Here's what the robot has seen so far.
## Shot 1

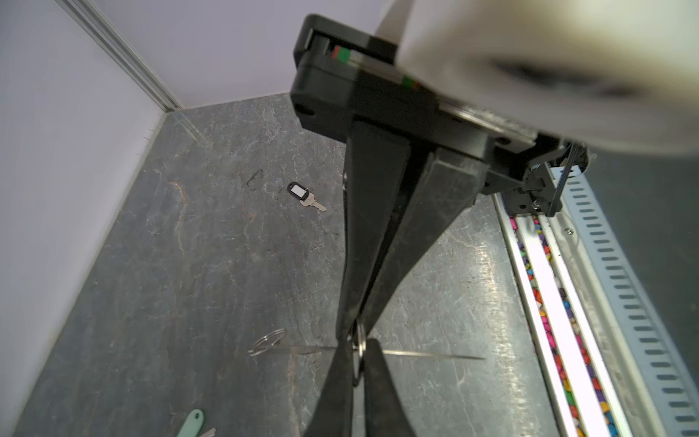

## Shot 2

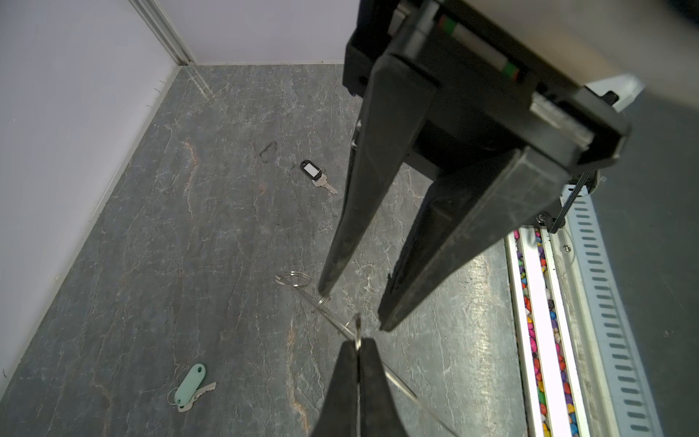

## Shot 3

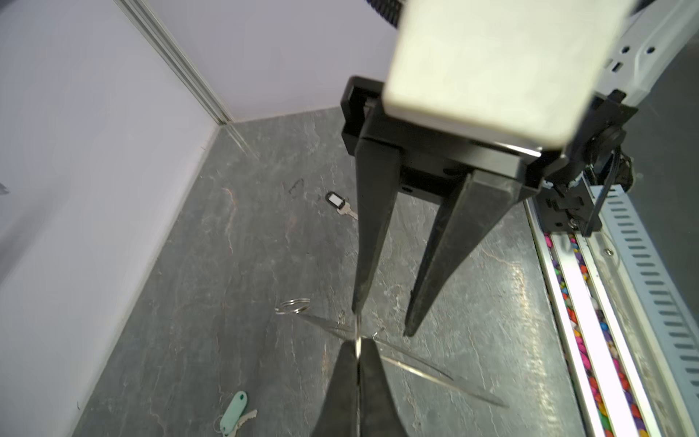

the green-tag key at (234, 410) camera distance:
0.35 m
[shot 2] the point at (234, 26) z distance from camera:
0.57 m
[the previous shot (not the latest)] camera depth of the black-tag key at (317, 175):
0.44 m
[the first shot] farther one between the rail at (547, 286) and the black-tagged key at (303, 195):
The black-tagged key
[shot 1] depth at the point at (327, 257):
0.38 m
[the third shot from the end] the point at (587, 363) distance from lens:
0.28 m
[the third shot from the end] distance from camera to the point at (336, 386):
0.07 m
